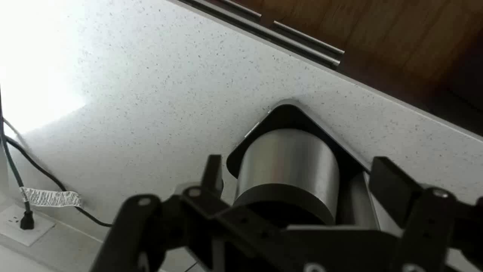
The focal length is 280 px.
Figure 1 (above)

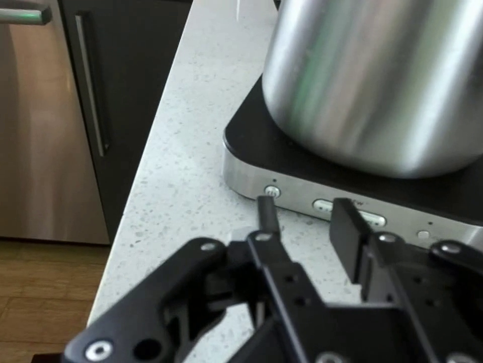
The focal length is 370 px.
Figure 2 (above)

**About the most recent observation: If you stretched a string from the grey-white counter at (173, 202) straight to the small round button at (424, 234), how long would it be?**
0.147 m.

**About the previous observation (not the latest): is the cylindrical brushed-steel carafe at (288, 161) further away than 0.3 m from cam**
Yep.

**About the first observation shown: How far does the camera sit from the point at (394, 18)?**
1.126 m.

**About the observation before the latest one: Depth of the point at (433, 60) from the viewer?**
1.154 m.

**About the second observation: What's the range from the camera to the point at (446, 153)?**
0.199 m.

